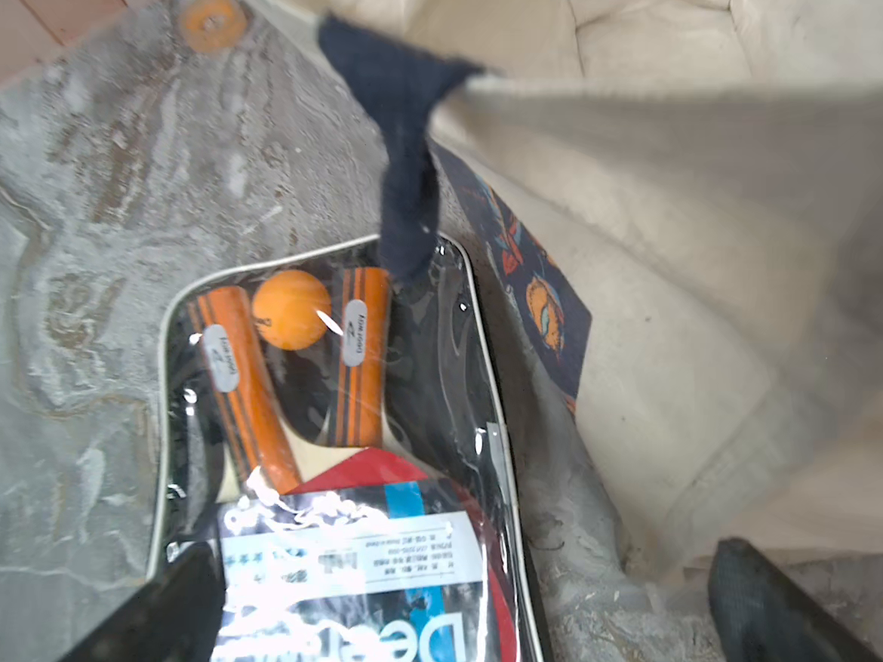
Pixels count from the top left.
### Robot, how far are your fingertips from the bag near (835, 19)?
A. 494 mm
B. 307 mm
B

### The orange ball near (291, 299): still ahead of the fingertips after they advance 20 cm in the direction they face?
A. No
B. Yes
A

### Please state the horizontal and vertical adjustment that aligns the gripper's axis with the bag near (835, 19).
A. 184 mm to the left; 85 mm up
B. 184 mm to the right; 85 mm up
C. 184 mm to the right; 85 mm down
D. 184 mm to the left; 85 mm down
B

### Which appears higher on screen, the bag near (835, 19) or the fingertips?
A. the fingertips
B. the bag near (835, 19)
B

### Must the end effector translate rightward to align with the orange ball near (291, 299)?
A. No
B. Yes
A

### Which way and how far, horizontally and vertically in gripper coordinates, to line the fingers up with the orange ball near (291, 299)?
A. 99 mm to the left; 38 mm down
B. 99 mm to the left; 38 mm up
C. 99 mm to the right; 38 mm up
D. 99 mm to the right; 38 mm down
A

